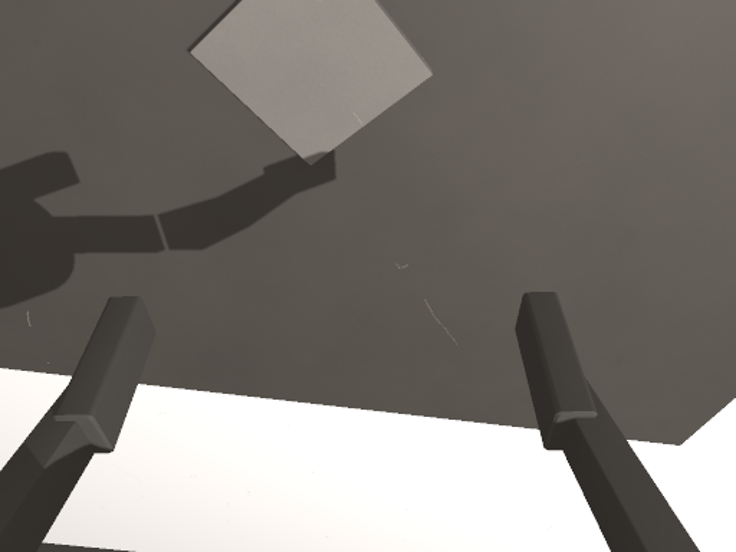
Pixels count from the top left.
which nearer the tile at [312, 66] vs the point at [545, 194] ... tile at [312, 66]
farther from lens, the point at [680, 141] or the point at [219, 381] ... point at [219, 381]
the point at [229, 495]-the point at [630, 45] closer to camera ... point at [630, 45]
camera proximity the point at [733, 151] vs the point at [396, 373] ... point at [733, 151]
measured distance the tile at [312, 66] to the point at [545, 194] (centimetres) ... 10.1
